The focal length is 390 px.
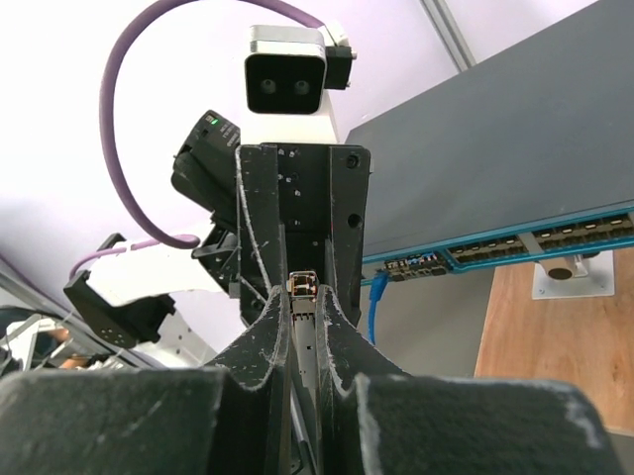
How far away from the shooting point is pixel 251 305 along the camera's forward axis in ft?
0.745

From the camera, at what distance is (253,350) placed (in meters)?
0.087

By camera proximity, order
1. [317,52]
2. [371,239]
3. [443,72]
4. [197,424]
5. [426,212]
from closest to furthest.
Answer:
[197,424] → [317,52] → [426,212] → [371,239] → [443,72]

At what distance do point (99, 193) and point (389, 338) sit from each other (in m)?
0.717

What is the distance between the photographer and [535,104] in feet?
1.161

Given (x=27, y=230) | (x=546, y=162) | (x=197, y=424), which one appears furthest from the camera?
(x=27, y=230)

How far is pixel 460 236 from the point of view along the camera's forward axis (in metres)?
0.315

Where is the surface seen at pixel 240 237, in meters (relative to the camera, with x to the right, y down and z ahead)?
(-0.043, -0.002, 0.216)

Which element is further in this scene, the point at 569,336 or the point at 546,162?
the point at 569,336

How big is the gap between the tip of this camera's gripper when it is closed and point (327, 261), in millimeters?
64

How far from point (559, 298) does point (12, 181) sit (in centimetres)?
107.6

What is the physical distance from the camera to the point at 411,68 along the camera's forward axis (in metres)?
0.810

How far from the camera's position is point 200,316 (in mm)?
964

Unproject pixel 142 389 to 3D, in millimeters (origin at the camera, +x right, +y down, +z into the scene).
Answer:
(-15, 13, 33)

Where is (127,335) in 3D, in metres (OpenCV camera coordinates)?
(-0.238, 0.119, 0.483)

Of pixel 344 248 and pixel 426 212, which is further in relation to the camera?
pixel 426 212

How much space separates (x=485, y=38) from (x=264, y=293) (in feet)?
2.438

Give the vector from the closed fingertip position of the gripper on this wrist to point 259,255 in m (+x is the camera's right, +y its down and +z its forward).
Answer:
(-0.025, -0.013, 0.044)

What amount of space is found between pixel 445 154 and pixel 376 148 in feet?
0.449

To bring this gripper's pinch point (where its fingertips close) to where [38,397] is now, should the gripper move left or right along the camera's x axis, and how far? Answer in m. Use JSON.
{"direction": "left", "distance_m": 0.020}

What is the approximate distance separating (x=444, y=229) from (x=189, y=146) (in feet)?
0.711

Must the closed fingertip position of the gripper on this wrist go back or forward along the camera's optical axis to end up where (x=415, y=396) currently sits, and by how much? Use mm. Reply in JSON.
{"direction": "back", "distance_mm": 116}

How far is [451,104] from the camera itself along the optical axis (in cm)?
46.1

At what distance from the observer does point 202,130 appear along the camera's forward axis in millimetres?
279

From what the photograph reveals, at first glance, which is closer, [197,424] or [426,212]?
[197,424]

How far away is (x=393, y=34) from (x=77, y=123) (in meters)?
0.679

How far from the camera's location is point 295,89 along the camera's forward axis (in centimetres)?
21.2
